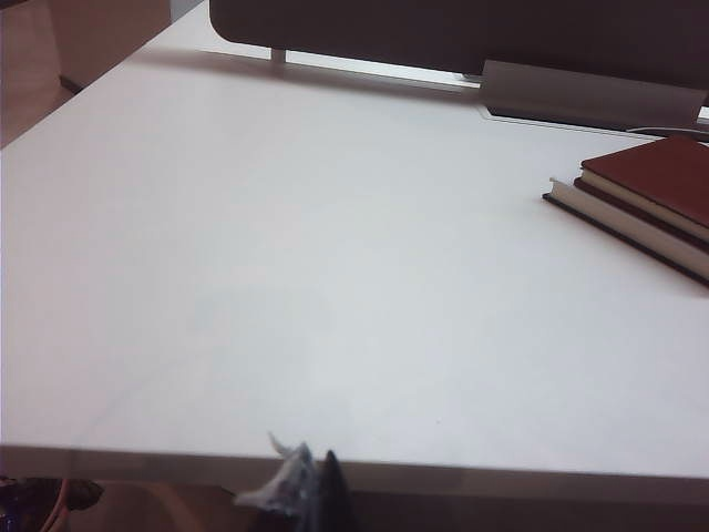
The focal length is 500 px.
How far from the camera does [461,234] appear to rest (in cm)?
43.5

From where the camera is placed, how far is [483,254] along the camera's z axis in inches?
16.29

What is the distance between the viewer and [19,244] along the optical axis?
1.130 feet

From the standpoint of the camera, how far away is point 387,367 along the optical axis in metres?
0.296

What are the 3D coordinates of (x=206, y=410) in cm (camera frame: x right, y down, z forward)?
(-8.0, 7.2, 25.5)

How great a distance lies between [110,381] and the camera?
0.862 ft

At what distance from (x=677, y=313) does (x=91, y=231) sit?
43.9 cm

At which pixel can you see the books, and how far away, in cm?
(655, 205), 43.9 cm

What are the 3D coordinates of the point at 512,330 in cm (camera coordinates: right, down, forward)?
(10.0, 4.3, 33.9)

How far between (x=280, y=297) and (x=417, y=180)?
237mm

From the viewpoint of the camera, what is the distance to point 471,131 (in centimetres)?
65.8

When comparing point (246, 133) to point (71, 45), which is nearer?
point (246, 133)

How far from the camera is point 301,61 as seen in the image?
82.1 cm

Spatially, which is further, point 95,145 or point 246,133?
point 246,133

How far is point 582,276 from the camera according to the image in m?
0.406

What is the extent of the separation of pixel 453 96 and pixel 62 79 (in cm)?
205.0

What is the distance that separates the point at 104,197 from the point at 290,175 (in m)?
0.162

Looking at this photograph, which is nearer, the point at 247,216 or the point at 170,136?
the point at 247,216
